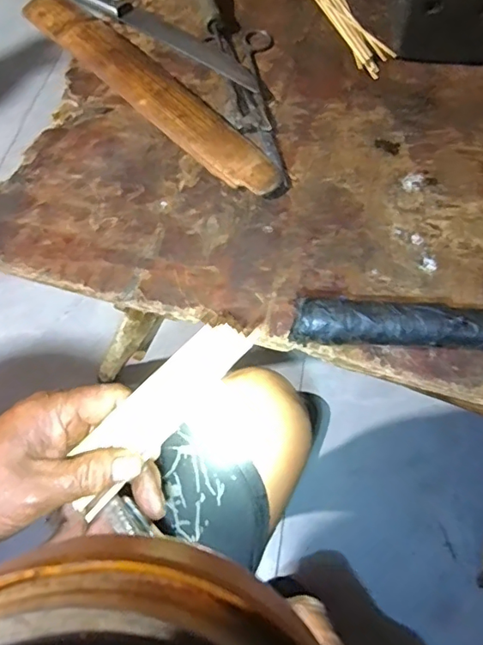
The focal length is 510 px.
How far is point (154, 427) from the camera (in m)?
0.322
